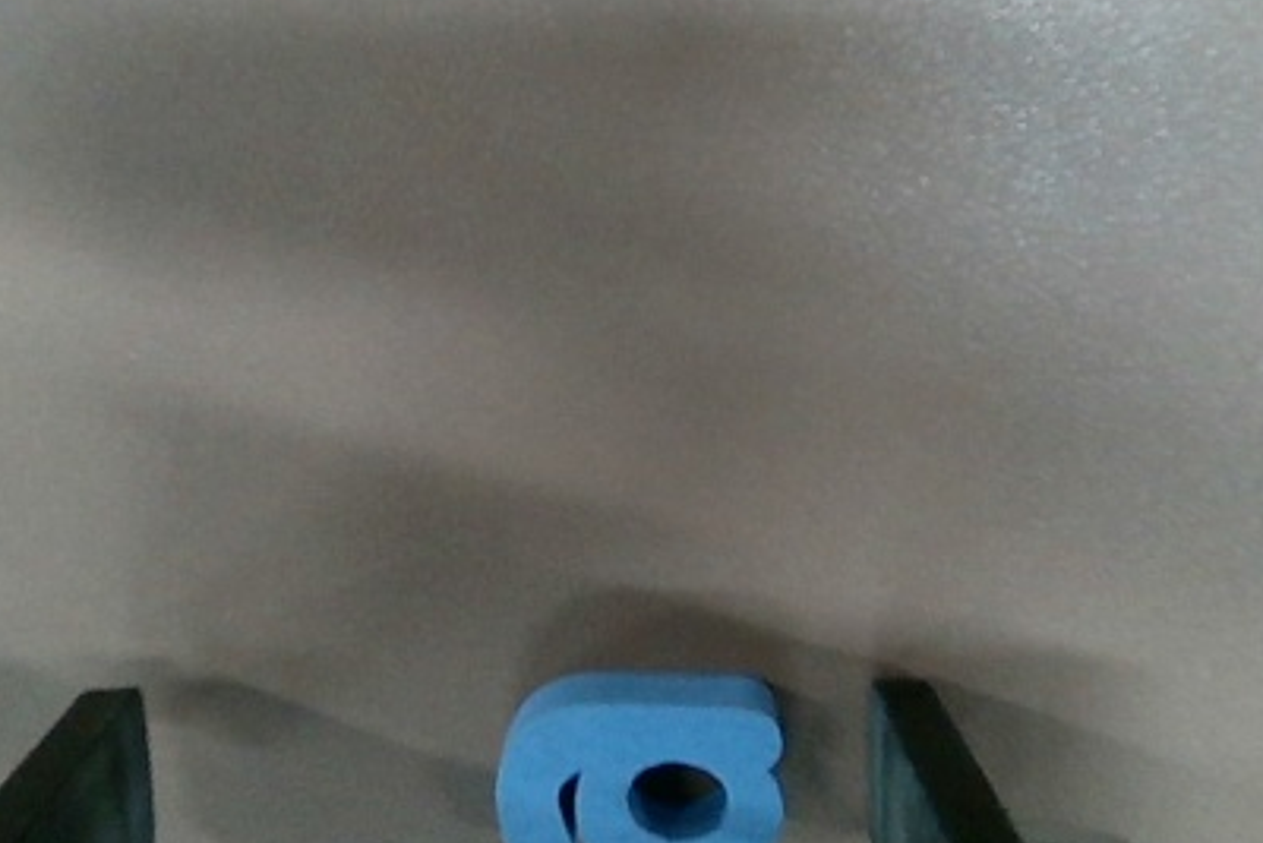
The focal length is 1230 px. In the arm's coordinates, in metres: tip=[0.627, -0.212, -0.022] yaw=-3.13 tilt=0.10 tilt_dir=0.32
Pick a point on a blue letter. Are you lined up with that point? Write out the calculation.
Blue letter: pixel (642, 781)
Going straight down, the gripper lands at: (511, 702)
Error right in the picture ≈ 0.019 m
Error up in the picture ≈ -0.002 m
Picture right, in the arm's axes = (cos(yaw), sin(yaw)) = (cos(-3.13), sin(-3.13)) = (-1.000, -0.012)
Picture up, in the arm's axes = (-sin(yaw), cos(yaw)) = (0.012, -1.000)
Move = error right * picture right + error up * picture up = 0.019 * (-1.000, -0.012) + (-0.002) * (0.012, -1.000) = (-0.019, 0.002) m
Target = tip + move = (0.627, -0.212) + (-0.019, 0.002) = (0.608, -0.210) m
Length of the move = sqrt((-0.019)^2 + 0.002^2) = 0.019 m
Lined up (within 0.02 m)? 0.019 < 0.02, so yes
